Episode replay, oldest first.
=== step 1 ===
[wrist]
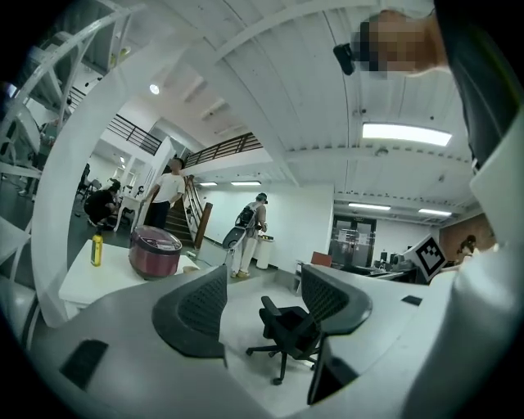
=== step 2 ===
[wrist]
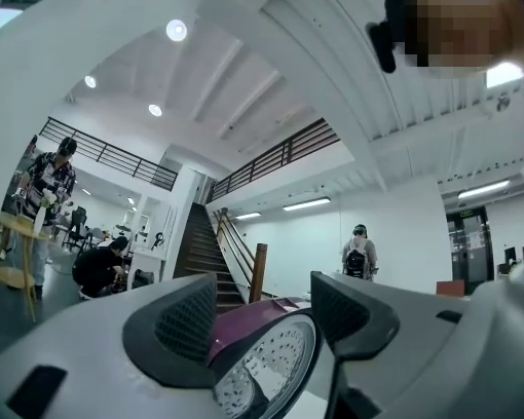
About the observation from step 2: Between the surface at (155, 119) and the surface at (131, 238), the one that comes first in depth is the surface at (131, 238).
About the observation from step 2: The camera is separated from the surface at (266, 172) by 373 cm.
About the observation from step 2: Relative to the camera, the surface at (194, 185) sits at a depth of 214 cm.
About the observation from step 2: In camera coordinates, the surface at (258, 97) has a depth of 480 cm.
